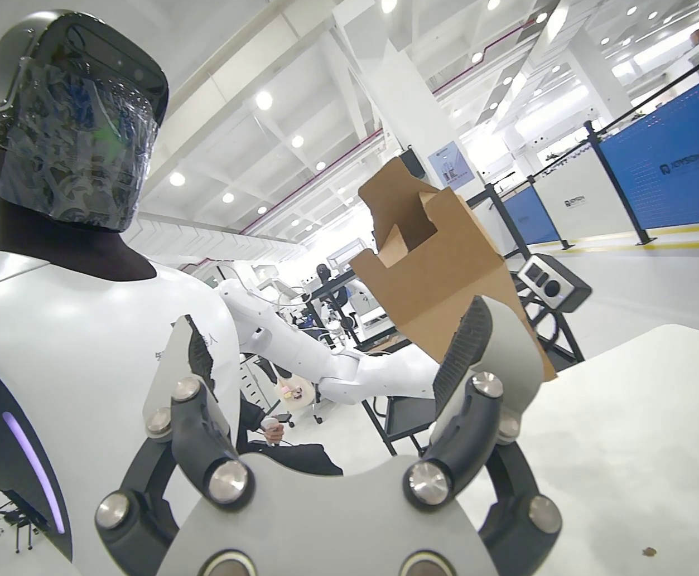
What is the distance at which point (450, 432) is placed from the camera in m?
0.07

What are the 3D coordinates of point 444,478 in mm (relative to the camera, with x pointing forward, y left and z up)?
(56, -19, -40)

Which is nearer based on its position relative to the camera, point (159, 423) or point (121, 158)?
point (159, 423)

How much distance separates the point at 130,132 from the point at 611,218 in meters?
3.67

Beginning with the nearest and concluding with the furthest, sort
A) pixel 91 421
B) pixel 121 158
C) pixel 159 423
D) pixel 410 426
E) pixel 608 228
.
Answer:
pixel 159 423
pixel 91 421
pixel 121 158
pixel 410 426
pixel 608 228

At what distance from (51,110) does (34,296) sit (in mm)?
177

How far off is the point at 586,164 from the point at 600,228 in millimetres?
676

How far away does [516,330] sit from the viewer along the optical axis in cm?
8.5

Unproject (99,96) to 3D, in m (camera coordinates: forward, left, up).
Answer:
(0.249, 0.257, 0.196)

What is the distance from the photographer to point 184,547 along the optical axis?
46 millimetres

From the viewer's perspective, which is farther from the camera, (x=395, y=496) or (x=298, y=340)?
(x=298, y=340)

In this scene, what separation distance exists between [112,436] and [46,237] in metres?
0.21

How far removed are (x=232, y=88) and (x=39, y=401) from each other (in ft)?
13.46

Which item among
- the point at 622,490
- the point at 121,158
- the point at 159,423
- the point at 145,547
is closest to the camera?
the point at 145,547

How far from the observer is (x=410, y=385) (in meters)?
0.47

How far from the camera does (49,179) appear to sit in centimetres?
23.9

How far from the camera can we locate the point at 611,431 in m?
0.43

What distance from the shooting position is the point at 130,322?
245mm

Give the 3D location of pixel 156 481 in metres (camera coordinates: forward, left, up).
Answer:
(0.069, 0.052, -0.053)

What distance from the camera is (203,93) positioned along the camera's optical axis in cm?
321.8

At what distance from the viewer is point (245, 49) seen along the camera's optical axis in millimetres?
3072

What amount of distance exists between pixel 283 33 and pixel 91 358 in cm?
415.9

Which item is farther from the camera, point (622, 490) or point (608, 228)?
point (608, 228)
